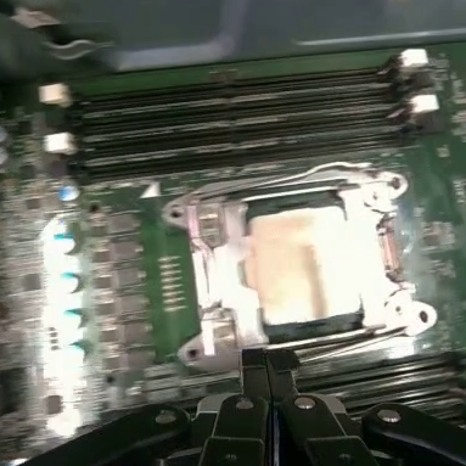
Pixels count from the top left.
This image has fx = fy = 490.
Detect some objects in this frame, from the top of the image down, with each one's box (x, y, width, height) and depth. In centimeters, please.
black RAM slot: [75, 69, 313, 42], 20.4 cm
black RAM slot: [69, 84, 325, 39], 21.1 cm
black RAM slot: [72, 92, 325, 43], 20.7 cm
black RAM slot: [79, 102, 314, 43], 20.5 cm
black RAM slot: [82, 114, 315, 45], 20.9 cm
black RAM slot: [79, 125, 318, 43], 20.4 cm
black RAM slot: [74, 133, 329, 50], 20.1 cm
black RAM slot: [298, 353, 168, 34], 18.8 cm
black RAM slot: [299, 369, 160, 25], 18.9 cm
black RAM slot: [321, 386, 133, 24], 18.8 cm

